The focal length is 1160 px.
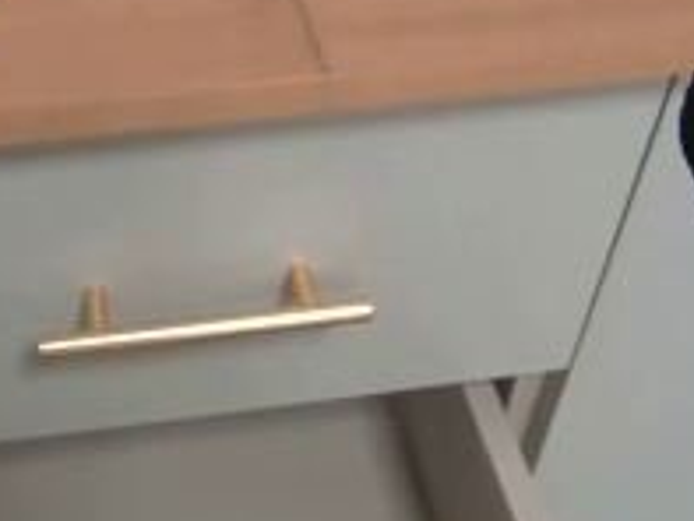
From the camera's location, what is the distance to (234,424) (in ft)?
2.158

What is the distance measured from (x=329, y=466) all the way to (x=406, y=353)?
16.4 centimetres

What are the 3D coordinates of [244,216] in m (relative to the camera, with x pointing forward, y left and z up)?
(0.414, 0.039, 0.016)

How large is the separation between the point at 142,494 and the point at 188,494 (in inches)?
0.96

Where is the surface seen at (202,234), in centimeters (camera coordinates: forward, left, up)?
(41.5, 5.4, 0.9)

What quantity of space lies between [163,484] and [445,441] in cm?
15.3

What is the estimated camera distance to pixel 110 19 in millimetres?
372

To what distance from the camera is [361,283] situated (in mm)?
459

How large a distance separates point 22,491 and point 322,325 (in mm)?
261

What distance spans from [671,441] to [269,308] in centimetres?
24.8

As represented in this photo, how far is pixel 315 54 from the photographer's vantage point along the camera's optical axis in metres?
0.369

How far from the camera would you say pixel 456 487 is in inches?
23.36

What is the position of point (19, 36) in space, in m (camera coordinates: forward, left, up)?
(0.362, 0.108, 0.072)

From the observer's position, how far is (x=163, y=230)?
16.10 inches

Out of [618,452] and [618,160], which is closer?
[618,160]

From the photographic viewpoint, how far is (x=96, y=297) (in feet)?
1.400

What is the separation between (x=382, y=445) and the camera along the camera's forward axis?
25.85 inches

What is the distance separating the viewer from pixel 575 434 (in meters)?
0.585

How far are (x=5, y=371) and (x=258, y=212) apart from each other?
126mm
